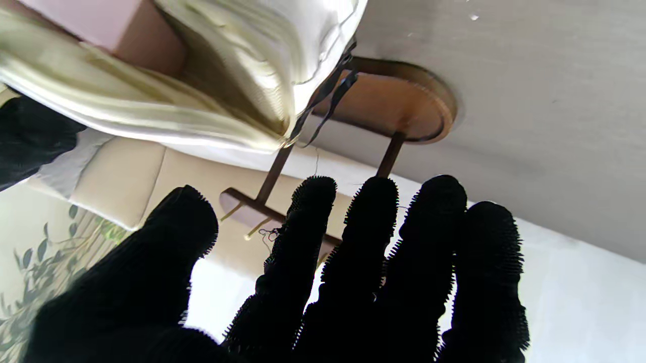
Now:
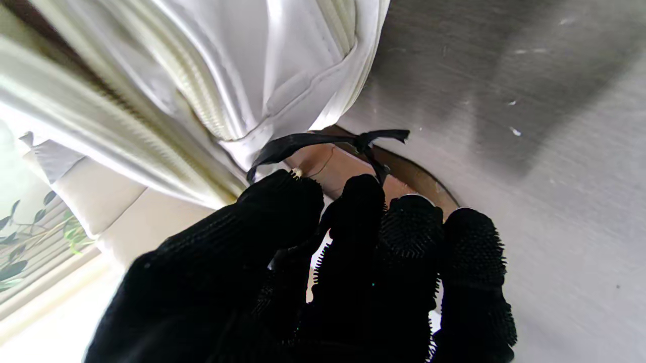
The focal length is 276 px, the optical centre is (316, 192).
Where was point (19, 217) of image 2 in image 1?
[55, 236]
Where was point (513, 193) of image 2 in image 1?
[479, 61]
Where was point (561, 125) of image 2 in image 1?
[498, 6]
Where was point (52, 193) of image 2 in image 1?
[74, 207]
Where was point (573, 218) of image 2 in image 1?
[517, 64]
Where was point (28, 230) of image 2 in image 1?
[70, 244]
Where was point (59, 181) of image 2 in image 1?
[74, 193]
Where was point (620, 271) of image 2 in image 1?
[551, 89]
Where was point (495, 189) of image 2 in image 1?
[468, 62]
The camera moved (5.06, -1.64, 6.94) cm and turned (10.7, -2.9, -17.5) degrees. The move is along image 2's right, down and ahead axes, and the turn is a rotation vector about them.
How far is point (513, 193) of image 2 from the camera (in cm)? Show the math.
Match in image 1: (479, 61)
Lens distortion: small
Without the rotation = (479, 61) rotated by (-10.7, 2.9, 17.5) degrees = (513, 170)
Parallax in y = 170 - 193 = -23 px
Pixels from centre = 170 - 192 = -22 px
Depth = (focal length * move down - pixels from centre * move ahead) / parallax = (276 * (-1.64) - (-22) * 6.94) / (-23) = (-452.64 - (-152.68)) / (-23) = -299.96 / (-23) = 13.0 cm
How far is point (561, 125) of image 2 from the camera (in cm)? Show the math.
Match in image 1: (498, 6)
Lens distortion: small
Without the rotation = (498, 6) rotated by (-10.7, 2.9, 17.5) degrees = (541, 127)
Parallax in x = 541 - 561 = -20 px
Pixels from centre = 541 - 316 = 225 px
Depth = (focal length * move right - pixels from centre * move ahead) / parallax = (276 * 5.06 - 225 * 6.94) / (-20) = (1396.56 - 1561.5) / (-20) = -164.94 / (-20) = 8.2 cm
